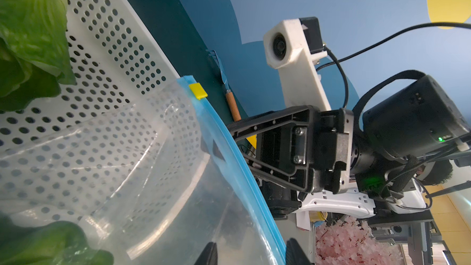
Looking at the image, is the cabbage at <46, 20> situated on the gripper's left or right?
left
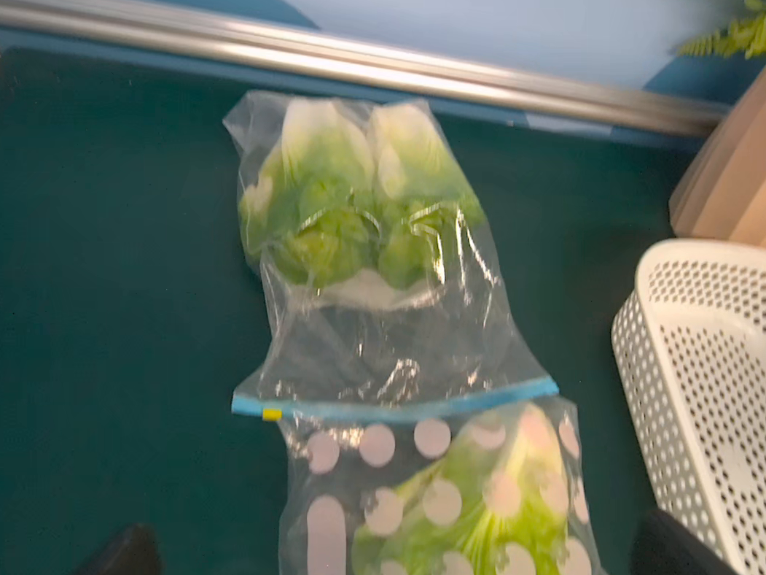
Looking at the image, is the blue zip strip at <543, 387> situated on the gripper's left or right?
right
